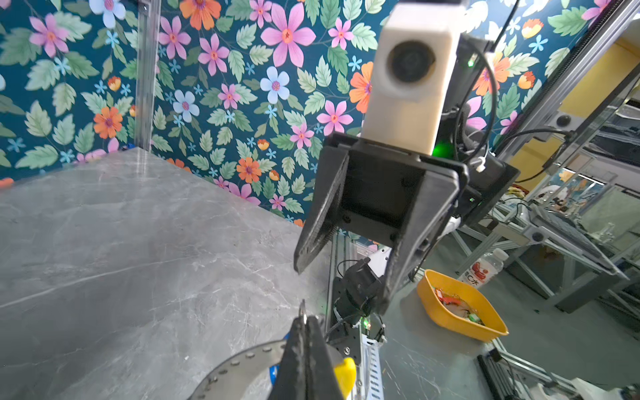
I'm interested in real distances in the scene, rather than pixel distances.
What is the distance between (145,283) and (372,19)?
733 millimetres

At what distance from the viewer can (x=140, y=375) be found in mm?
318

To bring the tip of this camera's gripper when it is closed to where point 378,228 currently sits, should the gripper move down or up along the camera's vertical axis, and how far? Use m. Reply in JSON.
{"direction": "up", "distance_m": 0.032}

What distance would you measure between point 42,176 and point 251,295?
0.537 meters

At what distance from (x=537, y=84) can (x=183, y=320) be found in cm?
92.3

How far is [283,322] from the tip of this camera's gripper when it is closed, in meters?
0.417

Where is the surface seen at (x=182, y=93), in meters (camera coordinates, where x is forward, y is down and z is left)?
(0.695, -0.317, 0.388)

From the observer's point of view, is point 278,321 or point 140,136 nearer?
point 278,321

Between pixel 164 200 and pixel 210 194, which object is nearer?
pixel 164 200

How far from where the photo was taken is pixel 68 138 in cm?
55.3

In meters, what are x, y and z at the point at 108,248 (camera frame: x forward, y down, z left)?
(0.438, 0.083, 0.389)

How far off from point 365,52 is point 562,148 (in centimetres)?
45.9

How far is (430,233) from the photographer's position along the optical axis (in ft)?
0.406

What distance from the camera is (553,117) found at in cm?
54.6

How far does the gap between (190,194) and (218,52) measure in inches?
15.12

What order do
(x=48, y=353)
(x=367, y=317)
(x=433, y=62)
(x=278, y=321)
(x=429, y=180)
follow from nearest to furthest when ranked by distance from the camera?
(x=433, y=62) < (x=429, y=180) < (x=48, y=353) < (x=278, y=321) < (x=367, y=317)

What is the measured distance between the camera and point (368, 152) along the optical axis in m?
0.159

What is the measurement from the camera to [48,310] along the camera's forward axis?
33.0 centimetres

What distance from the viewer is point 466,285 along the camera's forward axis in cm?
75.1

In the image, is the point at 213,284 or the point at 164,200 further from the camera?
the point at 164,200

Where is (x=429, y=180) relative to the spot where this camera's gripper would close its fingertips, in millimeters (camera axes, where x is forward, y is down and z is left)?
(41, -63, -75)

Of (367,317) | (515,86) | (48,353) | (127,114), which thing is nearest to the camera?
(48,353)

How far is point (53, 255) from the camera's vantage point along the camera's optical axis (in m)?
0.389

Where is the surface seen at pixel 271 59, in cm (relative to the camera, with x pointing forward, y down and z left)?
(61.8, -37.1, 9.9)

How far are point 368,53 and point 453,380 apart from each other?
2.532 feet

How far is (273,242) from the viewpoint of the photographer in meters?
0.637

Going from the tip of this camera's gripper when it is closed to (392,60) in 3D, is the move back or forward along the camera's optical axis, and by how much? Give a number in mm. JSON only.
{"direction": "forward", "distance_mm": 19}
